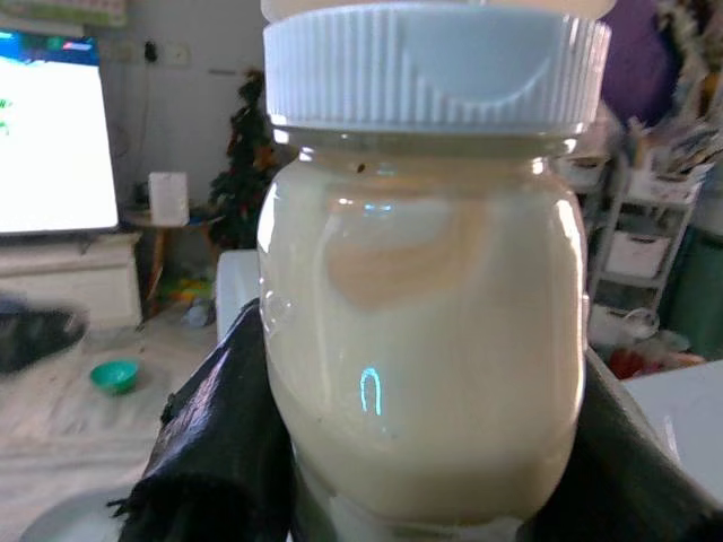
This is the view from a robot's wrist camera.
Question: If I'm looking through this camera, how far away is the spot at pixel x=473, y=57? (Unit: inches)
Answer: 2.3 in

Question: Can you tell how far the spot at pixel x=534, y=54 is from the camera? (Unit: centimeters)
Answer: 6.1 cm

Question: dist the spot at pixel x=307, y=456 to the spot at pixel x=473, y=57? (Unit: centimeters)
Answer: 5.5 cm

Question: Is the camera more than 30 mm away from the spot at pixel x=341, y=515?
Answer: Yes

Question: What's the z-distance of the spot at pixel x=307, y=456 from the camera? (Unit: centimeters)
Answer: 5.8 cm

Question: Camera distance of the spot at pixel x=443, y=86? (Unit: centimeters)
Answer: 6.0 cm

